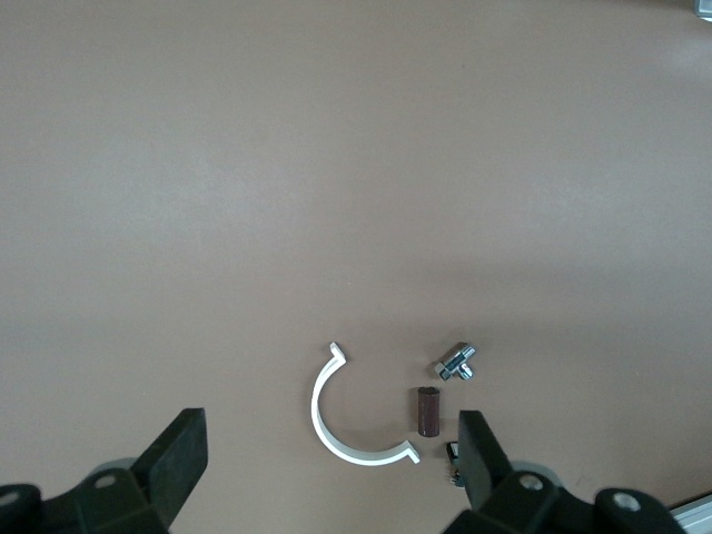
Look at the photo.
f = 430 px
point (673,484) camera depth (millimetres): 625
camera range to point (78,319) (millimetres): 569
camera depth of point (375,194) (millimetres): 568
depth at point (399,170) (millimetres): 566
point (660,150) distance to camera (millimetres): 576
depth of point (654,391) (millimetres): 610
